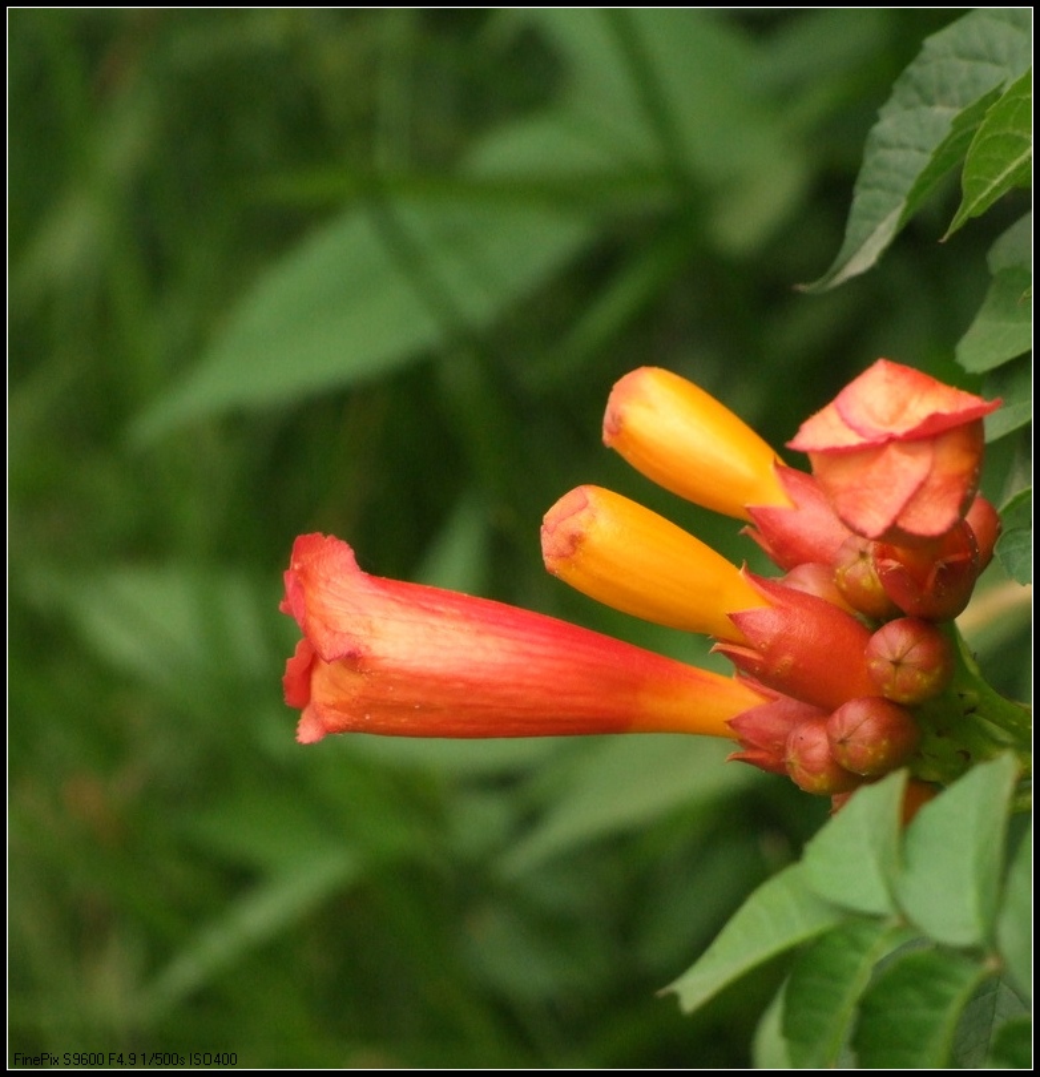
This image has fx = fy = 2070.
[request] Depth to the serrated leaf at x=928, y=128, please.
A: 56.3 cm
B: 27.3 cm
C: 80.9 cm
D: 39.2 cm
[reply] B
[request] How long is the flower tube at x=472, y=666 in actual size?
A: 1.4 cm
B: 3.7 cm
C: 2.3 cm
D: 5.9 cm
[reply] D
